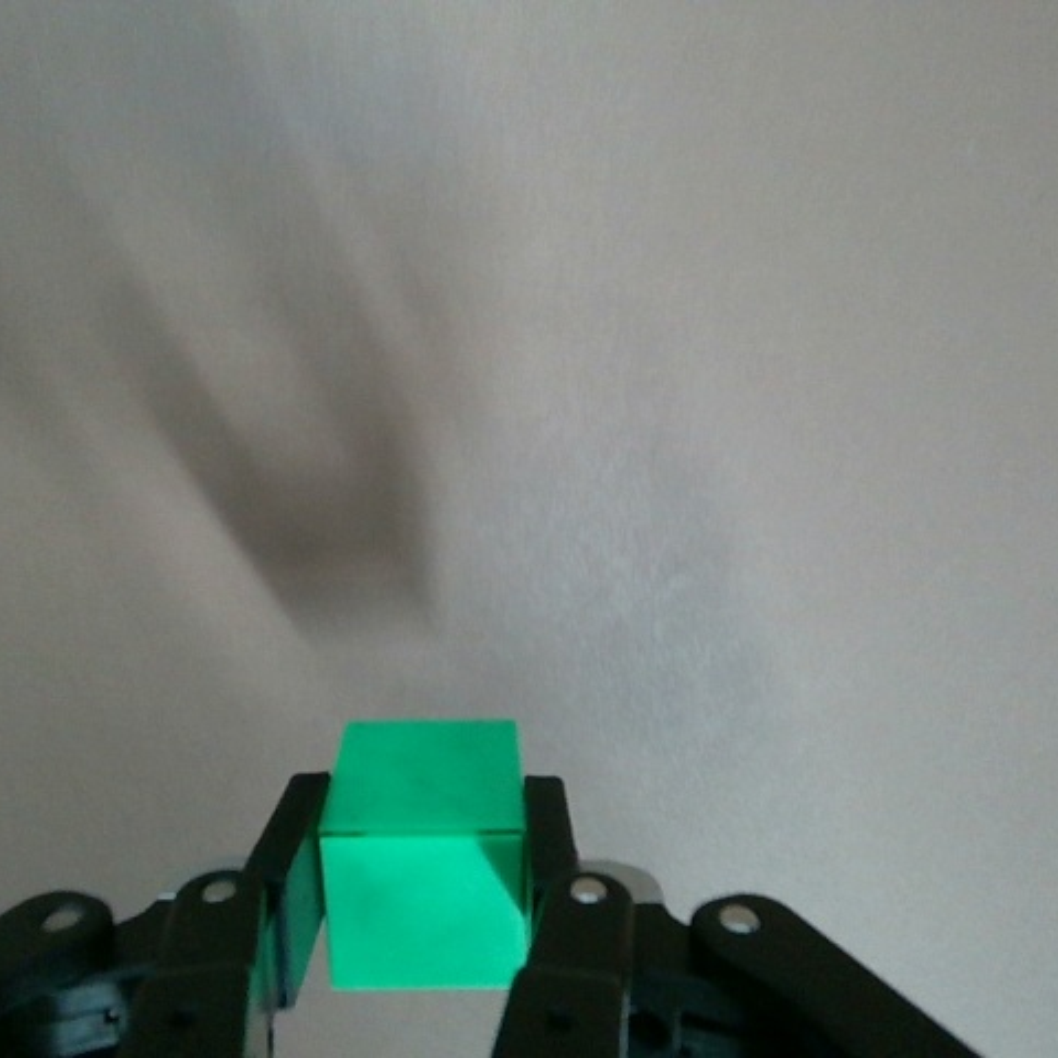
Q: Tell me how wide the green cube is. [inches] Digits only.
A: 1.3
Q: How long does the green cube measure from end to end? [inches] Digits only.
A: 1.8
